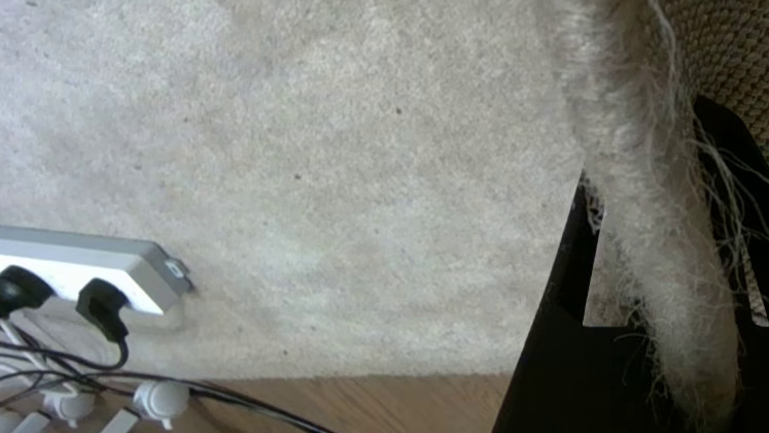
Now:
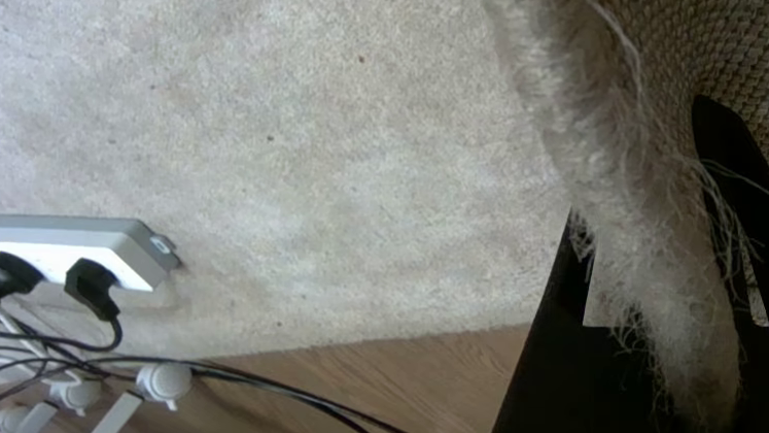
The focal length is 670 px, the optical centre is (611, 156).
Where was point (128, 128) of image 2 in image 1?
[155, 156]
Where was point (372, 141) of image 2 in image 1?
[400, 188]
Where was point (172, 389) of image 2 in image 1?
[169, 407]
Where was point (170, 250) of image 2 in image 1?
[183, 274]
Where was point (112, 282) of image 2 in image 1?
[124, 304]
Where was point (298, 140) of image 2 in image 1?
[325, 181]
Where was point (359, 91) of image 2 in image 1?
[393, 140]
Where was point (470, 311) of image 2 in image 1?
[481, 355]
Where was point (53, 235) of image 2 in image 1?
[67, 252]
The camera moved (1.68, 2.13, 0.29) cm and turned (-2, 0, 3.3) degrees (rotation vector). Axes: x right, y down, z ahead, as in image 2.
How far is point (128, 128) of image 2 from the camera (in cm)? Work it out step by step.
Same point in image 1: (155, 156)
Lens distortion: too large to triangulate
Estimated depth ≈ 44.0 cm
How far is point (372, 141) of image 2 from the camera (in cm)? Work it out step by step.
Same point in image 1: (400, 188)
Lens distortion: small
Corrected for the turn = (400, 188) rotated by (2, 0, -3.3) degrees = (402, 177)
Shift in y = 177 - 141 = 36 px
Pixels from centre = 177 - 156 = 21 px
Depth = (focal length · move down - pixels from centre · move ahead) / shift = (670 · 2.13 - 21 · 0.29) / 36 = (1427.1 - 6.09) / 36 = 1421.01 / 36 = 39.5 cm
